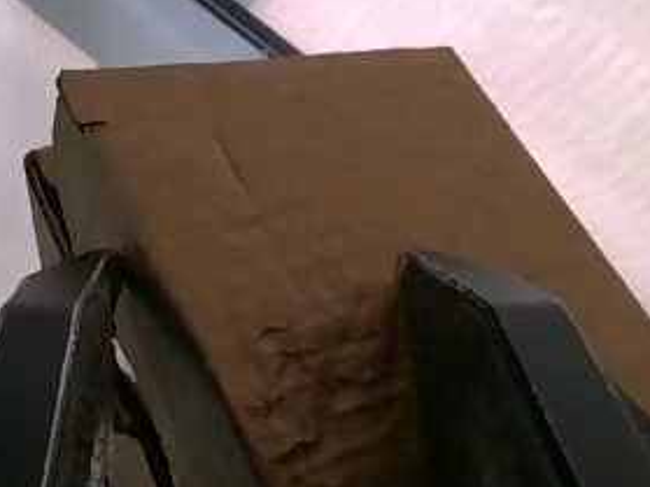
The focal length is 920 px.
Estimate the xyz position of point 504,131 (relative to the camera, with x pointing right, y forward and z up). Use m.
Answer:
(0.026, 0.136, 0.016)

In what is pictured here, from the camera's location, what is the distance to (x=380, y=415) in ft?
0.31

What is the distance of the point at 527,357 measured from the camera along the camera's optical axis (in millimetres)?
74

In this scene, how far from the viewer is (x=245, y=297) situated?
9.8 centimetres

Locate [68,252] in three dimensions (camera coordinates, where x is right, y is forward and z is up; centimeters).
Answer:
(-3.6, 12.5, -0.1)

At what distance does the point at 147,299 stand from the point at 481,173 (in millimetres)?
52

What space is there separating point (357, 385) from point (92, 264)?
3.0 cm

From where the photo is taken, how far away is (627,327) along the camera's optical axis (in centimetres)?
12.0

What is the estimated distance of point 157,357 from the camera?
0.10 meters

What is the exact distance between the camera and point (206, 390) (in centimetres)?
9.2

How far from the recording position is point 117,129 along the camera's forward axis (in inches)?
4.14

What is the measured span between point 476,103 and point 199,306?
6.0 centimetres

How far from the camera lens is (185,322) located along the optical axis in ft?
0.31

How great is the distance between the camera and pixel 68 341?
0.245 feet

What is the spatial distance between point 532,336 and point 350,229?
3.8 centimetres

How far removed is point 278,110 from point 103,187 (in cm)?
2.7

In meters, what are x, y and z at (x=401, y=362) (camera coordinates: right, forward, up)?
(0.008, 0.099, -0.013)

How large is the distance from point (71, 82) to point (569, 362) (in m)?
0.07
